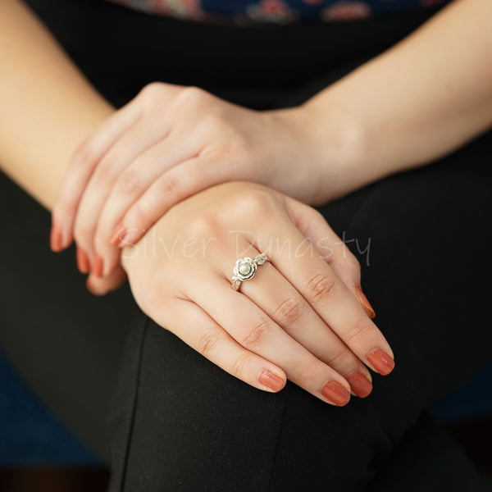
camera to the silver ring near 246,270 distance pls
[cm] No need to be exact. 34 cm
